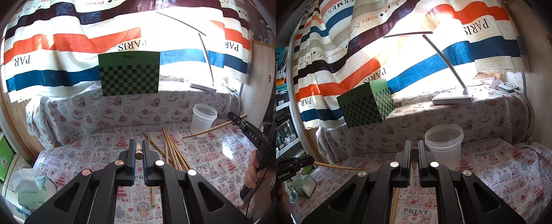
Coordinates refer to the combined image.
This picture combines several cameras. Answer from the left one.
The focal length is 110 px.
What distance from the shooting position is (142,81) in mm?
302

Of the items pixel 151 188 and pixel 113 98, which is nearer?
pixel 151 188

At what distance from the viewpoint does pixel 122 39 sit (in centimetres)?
31.3

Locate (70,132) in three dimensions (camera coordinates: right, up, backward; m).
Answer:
(-0.297, -0.075, -0.398)

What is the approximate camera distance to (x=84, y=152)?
311mm

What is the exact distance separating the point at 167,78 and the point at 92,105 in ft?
1.08

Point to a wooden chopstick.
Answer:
(138, 151)

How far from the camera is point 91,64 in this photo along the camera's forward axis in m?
0.32

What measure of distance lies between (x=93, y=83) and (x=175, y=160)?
39.1 cm

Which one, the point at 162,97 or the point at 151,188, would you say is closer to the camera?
the point at 151,188

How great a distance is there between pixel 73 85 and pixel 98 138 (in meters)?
0.22

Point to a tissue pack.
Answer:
[32, 191]

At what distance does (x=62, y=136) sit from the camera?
37.4cm

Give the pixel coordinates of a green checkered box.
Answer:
(129, 74)

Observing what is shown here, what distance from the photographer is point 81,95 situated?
0.33m

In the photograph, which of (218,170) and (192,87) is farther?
(192,87)

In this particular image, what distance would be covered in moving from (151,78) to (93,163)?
311 mm

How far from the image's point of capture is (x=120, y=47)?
0.36 metres

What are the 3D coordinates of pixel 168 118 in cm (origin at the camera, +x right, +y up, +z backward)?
(12.5, -1.2, -41.8)

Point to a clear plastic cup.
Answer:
(203, 118)

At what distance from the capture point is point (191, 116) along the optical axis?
42.6 centimetres
